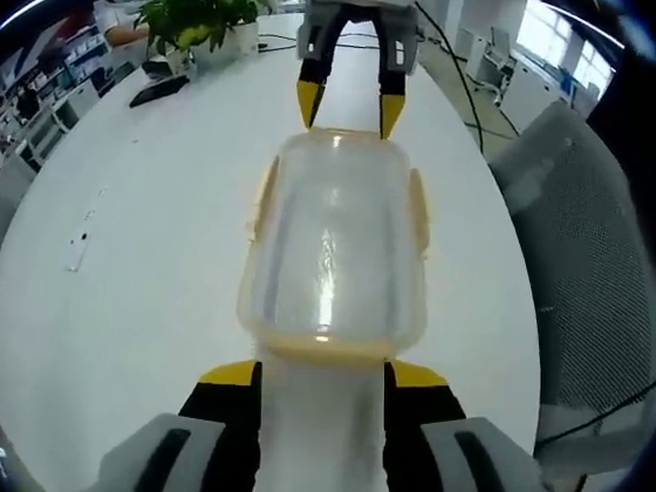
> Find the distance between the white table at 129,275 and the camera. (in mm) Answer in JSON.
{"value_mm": 202}
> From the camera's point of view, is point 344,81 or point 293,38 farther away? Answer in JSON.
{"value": "point 293,38"}
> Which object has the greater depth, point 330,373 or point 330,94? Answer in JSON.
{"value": "point 330,94"}
